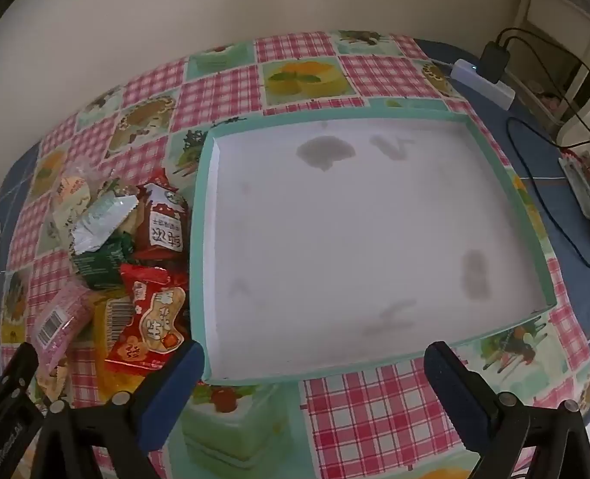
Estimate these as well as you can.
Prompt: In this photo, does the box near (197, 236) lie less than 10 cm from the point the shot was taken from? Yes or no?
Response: No

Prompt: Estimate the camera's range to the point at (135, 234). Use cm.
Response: 19.1

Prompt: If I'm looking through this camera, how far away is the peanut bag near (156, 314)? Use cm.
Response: 14.6

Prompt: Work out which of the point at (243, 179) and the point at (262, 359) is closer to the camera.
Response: point at (262, 359)

